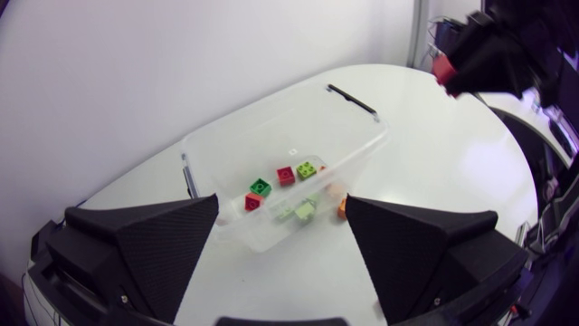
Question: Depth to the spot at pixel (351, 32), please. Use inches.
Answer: About 29.6 in.

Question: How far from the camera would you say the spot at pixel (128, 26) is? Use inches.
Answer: About 12.8 in.

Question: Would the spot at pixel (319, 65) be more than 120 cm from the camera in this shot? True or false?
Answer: False.

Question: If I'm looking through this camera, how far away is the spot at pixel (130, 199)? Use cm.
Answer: About 44.3 cm.

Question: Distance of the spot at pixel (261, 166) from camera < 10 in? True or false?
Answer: False.

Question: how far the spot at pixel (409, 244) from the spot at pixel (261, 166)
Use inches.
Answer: About 14.7 in.

